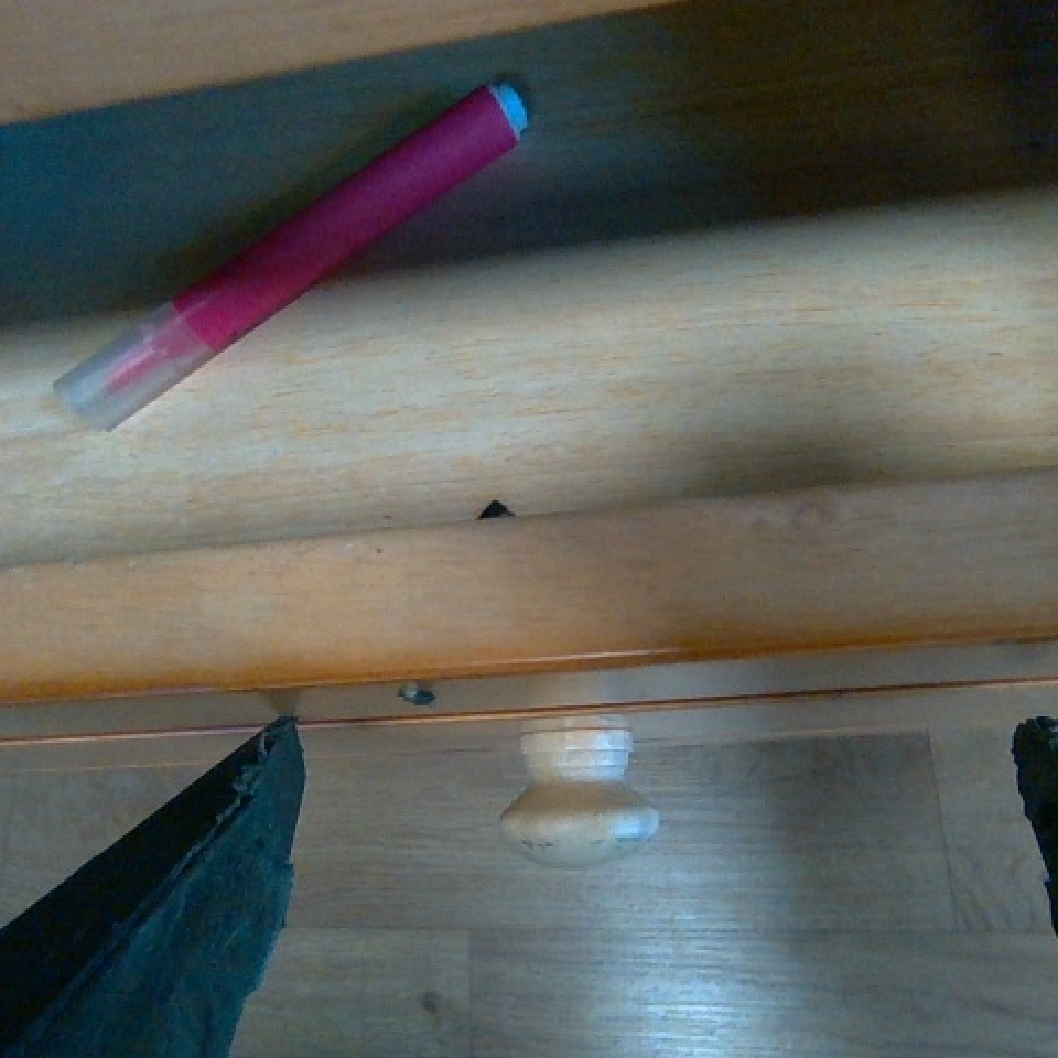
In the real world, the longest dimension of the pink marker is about 13.4 cm.
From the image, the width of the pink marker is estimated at 1.6 cm.
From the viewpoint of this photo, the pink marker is 20.9 cm away.
